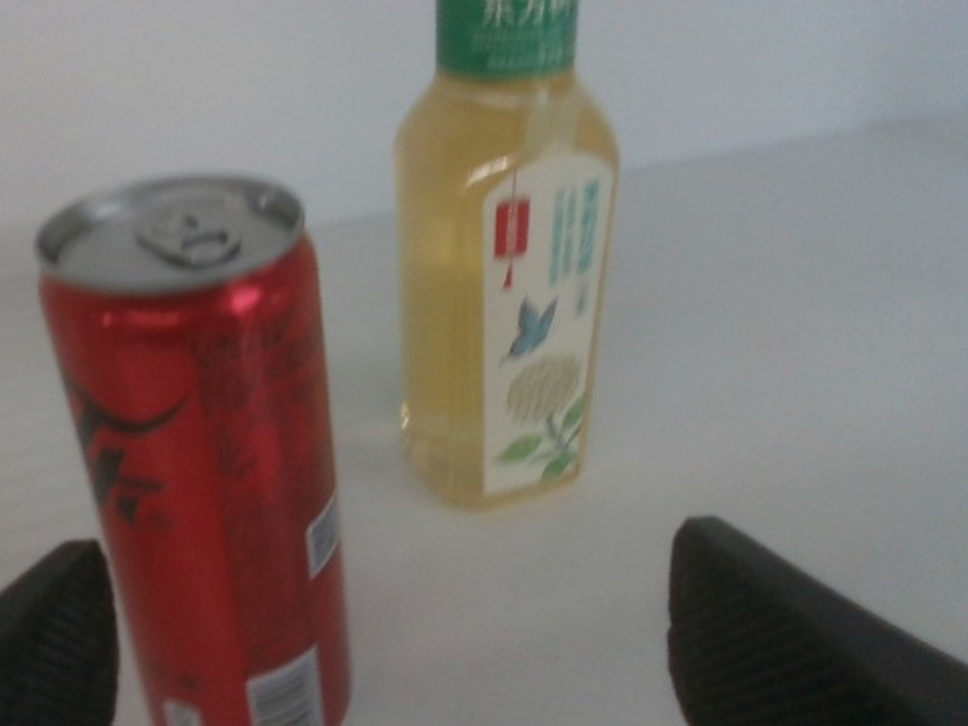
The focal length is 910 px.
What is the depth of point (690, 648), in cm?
11.1
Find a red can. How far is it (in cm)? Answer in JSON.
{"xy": [176, 255], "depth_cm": 16.9}
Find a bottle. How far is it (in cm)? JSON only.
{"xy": [503, 144], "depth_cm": 25.8}
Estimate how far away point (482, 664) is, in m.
0.274
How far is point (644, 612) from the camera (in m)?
0.288
